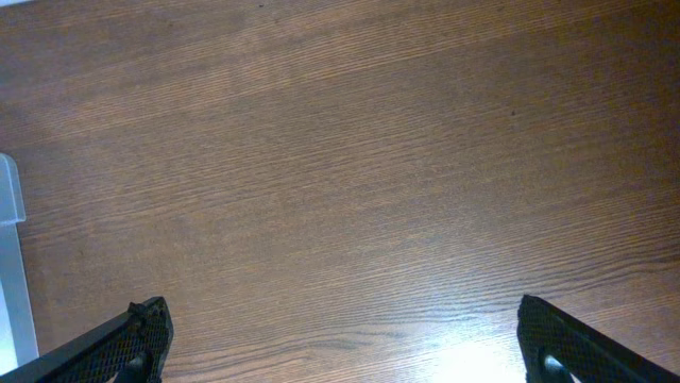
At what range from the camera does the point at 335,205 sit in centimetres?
34.9

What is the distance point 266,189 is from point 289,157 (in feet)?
0.131

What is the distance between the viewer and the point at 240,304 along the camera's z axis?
344mm

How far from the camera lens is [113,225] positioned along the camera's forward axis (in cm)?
34.6

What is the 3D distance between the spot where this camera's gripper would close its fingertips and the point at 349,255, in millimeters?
254

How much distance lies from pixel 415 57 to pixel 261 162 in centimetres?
19.2

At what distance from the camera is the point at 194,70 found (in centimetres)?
35.5

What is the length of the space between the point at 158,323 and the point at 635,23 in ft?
1.639

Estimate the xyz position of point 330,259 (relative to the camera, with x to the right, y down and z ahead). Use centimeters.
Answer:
(-0.6, 6.9, 34.7)

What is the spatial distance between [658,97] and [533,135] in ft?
0.454

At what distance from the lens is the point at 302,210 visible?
1.144 feet

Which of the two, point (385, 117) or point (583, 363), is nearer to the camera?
point (583, 363)

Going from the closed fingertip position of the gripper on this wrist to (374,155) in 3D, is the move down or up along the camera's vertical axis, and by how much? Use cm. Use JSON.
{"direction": "up", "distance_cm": 7.0}

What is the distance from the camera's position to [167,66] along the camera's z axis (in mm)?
355

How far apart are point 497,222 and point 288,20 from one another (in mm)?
300

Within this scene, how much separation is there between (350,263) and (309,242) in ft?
0.150

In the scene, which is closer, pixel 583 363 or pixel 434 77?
pixel 583 363

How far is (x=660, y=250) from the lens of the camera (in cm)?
35.0

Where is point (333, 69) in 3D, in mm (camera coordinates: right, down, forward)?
(-4, -124, 356)

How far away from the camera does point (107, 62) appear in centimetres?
35.4

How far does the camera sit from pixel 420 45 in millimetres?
358

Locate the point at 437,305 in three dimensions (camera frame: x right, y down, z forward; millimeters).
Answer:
(101, 116, 345)

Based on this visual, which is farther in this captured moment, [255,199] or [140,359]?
[255,199]

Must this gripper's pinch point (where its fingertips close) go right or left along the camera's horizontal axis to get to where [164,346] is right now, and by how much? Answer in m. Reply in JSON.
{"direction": "left", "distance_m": 0.048}

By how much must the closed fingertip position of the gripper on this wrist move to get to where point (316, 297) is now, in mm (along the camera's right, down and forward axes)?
(-21, 72, 250)
